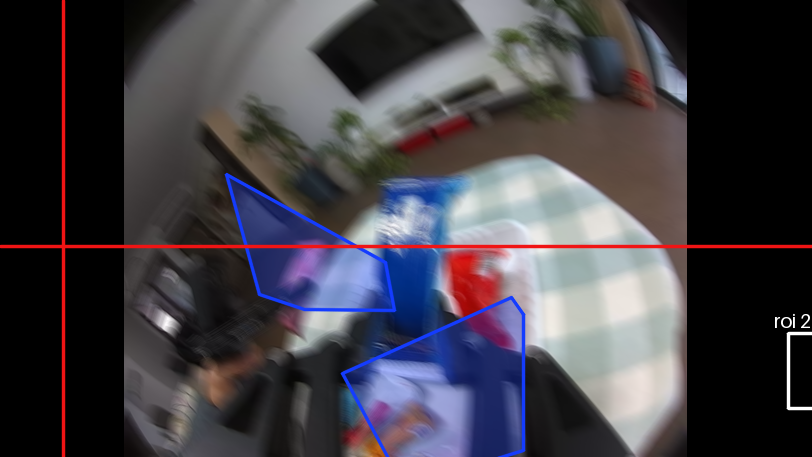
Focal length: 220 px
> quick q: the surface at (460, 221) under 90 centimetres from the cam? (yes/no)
Yes.
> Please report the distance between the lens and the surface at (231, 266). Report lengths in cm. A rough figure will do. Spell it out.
Three hundred seventy-seven centimetres.
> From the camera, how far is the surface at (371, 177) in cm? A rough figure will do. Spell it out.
Two hundred six centimetres.
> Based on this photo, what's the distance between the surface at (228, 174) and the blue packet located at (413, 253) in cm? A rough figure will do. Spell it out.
Three hundred seventy-one centimetres.
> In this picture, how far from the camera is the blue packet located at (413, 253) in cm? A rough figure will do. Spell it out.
Ten centimetres.
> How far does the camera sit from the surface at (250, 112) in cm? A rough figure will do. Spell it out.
One hundred fifty-seven centimetres.
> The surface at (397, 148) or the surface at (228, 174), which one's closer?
The surface at (397, 148).
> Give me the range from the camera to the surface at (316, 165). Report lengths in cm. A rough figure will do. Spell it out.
Two hundred eight centimetres.
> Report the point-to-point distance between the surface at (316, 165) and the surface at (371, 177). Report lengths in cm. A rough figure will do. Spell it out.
Sixty-five centimetres.
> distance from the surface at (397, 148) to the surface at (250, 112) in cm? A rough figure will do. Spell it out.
One hundred seventy-five centimetres.
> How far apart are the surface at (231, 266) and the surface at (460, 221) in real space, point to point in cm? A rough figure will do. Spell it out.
Five hundred forty-one centimetres.
